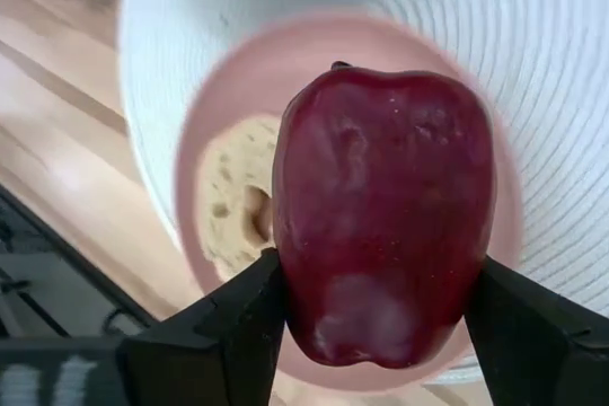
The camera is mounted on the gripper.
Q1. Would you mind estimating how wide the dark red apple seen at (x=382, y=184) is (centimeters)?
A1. Roughly 5.0 cm.

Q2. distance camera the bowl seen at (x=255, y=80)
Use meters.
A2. Roughly 0.203 m.

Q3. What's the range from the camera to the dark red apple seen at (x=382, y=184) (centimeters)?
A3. Roughly 7.6 cm.

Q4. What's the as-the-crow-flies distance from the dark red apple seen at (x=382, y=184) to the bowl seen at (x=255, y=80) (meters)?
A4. Roughly 0.153 m.

